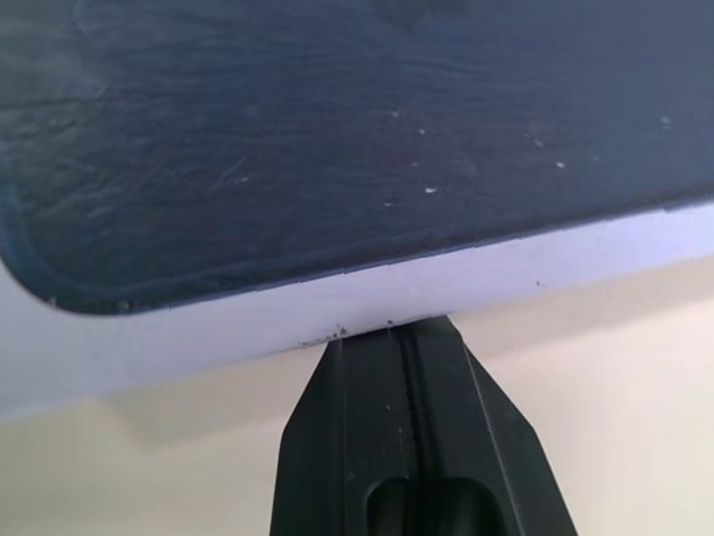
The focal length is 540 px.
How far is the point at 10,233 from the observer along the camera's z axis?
78mm

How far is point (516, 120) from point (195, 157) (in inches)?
2.27

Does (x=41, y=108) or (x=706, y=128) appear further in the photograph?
(x=706, y=128)

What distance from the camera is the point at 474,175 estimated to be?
3.84 inches

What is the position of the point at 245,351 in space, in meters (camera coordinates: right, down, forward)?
(-0.017, 0.012, 0.080)

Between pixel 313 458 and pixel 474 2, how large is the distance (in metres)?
0.08

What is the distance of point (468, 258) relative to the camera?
91mm

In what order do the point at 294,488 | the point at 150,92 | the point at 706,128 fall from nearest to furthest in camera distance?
the point at 294,488 → the point at 150,92 → the point at 706,128

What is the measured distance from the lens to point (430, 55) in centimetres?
9.6

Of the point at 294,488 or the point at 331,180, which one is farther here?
the point at 331,180

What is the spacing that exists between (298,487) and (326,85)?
0.210 ft

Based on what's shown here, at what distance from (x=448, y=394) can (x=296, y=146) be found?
47 mm

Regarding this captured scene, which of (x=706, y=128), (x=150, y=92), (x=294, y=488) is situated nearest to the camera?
(x=294, y=488)

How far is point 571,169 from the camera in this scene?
0.10 m

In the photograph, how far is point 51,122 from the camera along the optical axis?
80mm

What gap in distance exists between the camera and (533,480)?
2.45 inches

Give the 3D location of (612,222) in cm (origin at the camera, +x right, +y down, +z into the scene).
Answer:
(4.8, -0.8, 10.2)

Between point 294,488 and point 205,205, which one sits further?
point 205,205

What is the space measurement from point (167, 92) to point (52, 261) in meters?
0.03

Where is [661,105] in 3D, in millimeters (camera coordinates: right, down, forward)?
(63, -34, 113)

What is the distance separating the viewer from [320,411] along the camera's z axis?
6.8 cm

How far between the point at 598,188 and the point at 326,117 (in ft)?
0.18

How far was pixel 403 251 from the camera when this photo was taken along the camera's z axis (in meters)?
0.09
